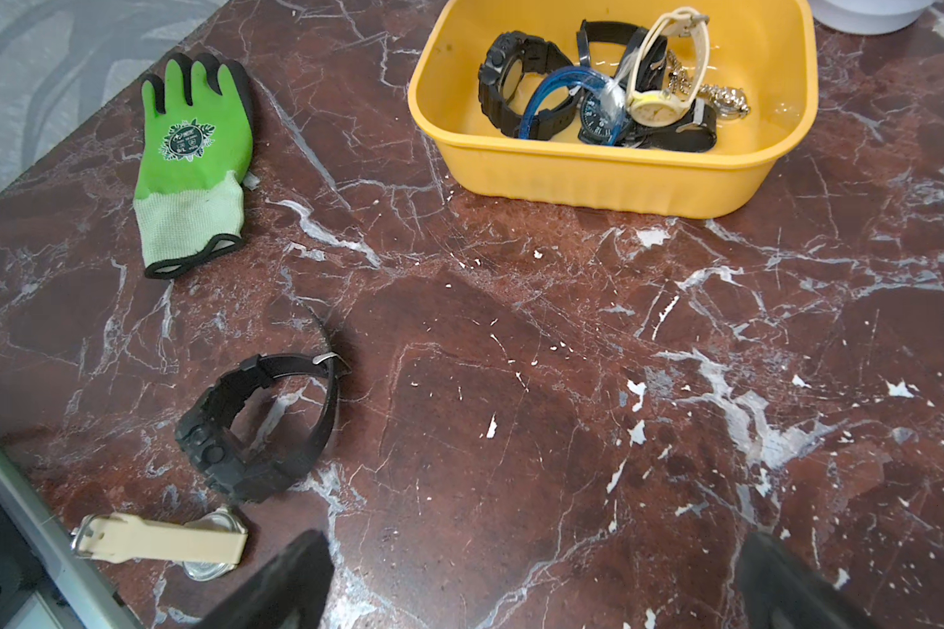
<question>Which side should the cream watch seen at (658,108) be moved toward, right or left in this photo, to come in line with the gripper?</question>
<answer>left</answer>
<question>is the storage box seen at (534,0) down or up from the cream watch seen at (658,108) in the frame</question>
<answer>up</answer>
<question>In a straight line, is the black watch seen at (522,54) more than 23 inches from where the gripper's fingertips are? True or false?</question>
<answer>false</answer>
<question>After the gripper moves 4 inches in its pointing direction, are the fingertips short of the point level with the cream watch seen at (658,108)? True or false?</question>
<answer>true</answer>
